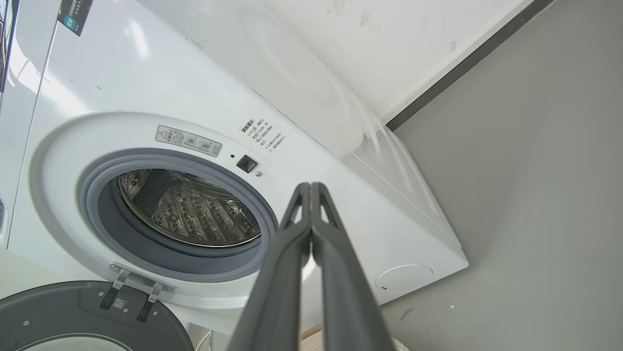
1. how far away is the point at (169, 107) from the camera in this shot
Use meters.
0.289 metres
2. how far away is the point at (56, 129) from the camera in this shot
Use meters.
0.310 metres
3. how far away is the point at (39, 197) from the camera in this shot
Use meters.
0.394 metres
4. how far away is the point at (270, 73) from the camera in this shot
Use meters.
0.354 metres
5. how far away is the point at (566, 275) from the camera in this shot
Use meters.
0.404 metres
